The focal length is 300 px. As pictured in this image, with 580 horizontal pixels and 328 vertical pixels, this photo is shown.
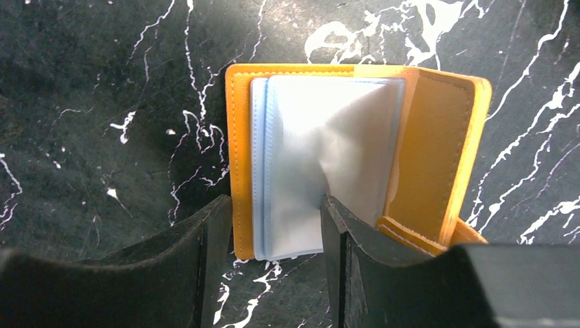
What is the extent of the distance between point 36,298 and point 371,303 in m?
0.06

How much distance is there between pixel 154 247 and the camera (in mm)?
82

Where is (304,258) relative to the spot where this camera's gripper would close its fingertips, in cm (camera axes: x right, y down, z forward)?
(1.6, 3.7, 2.8)

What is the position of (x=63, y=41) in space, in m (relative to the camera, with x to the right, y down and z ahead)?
(-0.090, -0.050, 0.116)

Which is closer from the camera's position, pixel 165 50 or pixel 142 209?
pixel 165 50

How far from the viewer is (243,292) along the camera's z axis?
0.18m

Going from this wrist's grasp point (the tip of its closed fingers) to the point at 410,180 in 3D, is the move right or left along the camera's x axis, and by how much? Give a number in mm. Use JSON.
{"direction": "right", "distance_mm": 63}

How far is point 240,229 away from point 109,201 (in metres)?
0.07

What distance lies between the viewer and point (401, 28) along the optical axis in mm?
134

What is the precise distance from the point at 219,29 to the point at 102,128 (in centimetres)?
6.8

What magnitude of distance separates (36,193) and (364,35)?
6.60 inches

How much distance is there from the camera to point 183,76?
12.7 centimetres

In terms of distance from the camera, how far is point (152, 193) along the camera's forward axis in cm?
14.6

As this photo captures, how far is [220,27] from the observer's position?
0.402 feet

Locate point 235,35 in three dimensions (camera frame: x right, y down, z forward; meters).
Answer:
(-0.023, -0.056, 0.125)

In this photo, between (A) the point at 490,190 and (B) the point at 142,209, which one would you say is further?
(A) the point at 490,190

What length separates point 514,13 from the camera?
0.14 meters

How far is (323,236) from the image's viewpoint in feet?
0.42

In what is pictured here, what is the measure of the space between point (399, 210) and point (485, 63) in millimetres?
86

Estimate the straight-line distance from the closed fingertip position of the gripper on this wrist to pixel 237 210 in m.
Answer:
0.02

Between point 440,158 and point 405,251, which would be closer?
point 405,251

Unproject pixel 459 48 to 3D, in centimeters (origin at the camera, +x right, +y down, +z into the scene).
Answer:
(8.2, -5.8, 14.2)

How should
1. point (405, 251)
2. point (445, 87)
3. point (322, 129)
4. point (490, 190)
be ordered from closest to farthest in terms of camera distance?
point (405, 251)
point (445, 87)
point (322, 129)
point (490, 190)

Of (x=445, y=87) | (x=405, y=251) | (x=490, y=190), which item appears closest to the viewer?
(x=405, y=251)

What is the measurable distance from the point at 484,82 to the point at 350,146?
0.06 meters

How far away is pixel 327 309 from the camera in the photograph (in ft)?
0.65

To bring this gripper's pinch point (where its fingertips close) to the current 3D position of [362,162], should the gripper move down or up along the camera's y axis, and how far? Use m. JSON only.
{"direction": "up", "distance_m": 0.020}
